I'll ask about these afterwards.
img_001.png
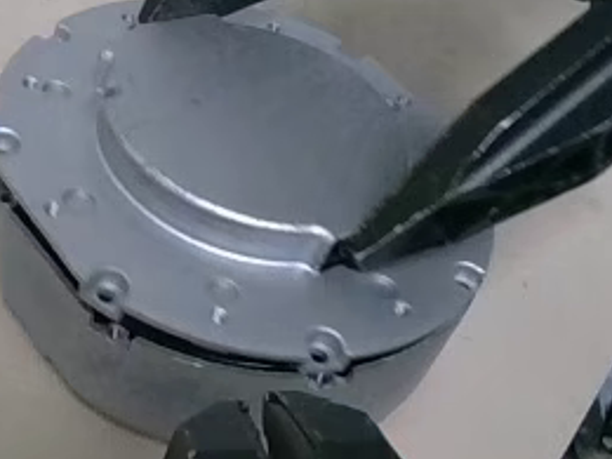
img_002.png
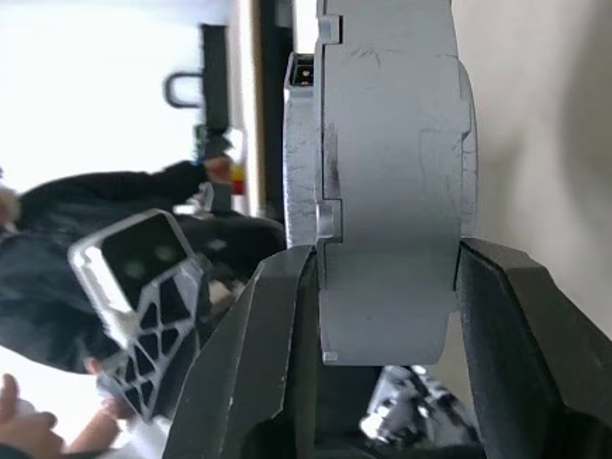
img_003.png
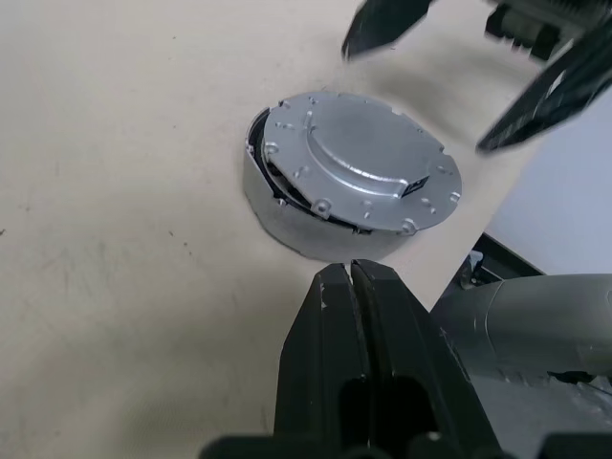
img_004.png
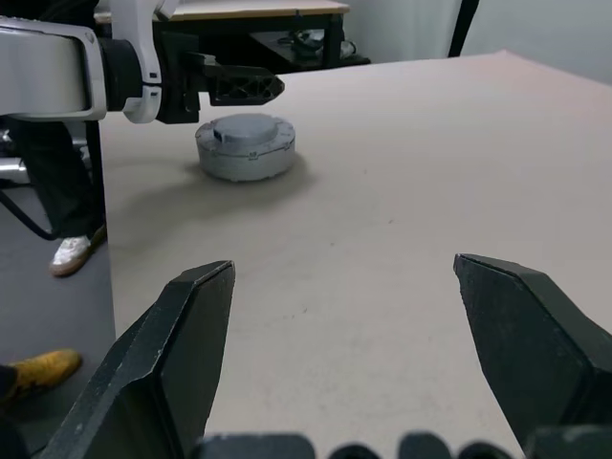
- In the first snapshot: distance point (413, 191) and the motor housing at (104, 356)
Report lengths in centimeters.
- 5.2 cm
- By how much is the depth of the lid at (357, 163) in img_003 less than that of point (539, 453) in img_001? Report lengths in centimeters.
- 2.4 cm
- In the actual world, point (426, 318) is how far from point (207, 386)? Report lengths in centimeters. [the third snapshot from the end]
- 5.1 cm
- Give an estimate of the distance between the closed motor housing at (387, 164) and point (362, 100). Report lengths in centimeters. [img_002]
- 1.2 cm
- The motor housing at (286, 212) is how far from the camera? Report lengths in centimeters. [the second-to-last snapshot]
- 14.8 cm
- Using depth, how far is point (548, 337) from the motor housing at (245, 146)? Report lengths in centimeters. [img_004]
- 29.4 cm
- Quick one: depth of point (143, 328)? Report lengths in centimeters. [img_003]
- 13.1 cm
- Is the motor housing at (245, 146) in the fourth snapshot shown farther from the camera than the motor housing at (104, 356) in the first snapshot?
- yes
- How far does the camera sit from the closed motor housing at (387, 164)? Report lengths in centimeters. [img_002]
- 9.2 cm
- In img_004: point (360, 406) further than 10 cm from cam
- yes
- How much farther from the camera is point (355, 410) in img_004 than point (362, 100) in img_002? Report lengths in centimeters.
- 9.0 cm
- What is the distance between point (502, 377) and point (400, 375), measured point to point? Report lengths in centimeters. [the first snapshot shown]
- 4.1 cm
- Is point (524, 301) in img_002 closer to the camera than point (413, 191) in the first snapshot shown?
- yes
